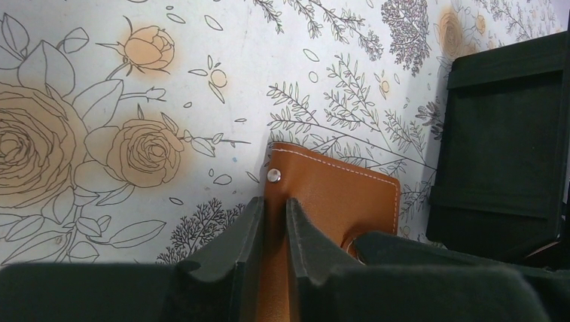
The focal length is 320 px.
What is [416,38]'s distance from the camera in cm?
23.1

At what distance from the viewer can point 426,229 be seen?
0.241 metres

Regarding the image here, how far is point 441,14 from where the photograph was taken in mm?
251

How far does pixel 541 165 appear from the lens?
190mm

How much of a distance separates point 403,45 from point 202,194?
171 millimetres

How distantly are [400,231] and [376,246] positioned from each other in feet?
0.247

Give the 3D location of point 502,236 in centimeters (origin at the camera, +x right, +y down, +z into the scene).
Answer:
(13.1, 4.6, 19.5)

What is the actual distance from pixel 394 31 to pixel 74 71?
0.188 meters

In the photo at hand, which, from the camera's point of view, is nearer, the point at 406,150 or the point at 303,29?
the point at 303,29

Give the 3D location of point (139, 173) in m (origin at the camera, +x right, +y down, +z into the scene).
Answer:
(-0.055, 0.005, 0.121)

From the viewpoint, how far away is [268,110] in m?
0.155

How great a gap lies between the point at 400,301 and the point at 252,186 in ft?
0.401

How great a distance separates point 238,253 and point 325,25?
14.1 centimetres

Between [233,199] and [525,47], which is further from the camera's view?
[525,47]

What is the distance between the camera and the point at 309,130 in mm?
171

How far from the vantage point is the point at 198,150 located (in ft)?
0.441

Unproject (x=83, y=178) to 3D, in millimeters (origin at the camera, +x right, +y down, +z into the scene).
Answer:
(-70, 6, 110)

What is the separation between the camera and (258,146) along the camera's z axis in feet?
0.500

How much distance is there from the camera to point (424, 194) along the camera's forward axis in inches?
9.39

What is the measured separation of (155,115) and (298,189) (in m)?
0.070

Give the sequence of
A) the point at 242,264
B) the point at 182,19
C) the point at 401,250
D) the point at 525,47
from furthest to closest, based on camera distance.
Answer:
the point at 525,47 > the point at 401,250 > the point at 182,19 > the point at 242,264

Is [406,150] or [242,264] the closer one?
[242,264]

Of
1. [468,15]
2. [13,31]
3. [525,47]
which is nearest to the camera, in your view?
[13,31]
